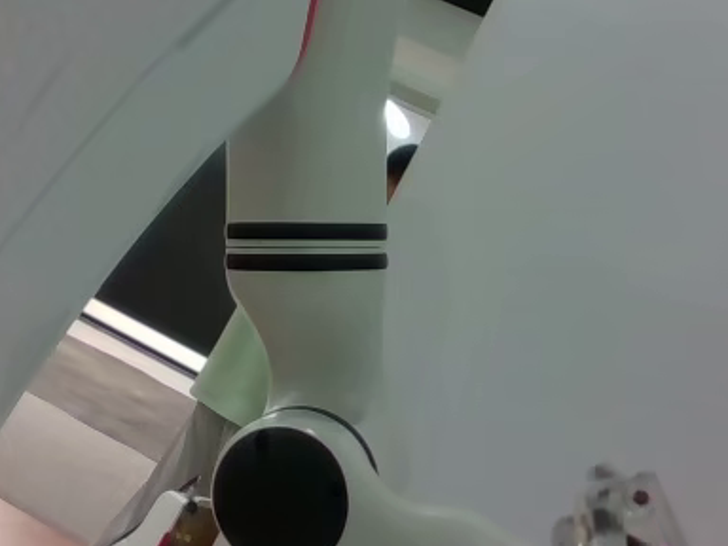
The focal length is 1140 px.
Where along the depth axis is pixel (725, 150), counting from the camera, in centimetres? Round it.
77
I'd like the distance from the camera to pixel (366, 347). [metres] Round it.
0.50
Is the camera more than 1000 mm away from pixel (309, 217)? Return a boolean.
False
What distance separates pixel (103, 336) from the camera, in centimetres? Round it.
335
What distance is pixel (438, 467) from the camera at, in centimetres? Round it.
77
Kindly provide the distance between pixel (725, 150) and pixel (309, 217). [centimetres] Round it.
40
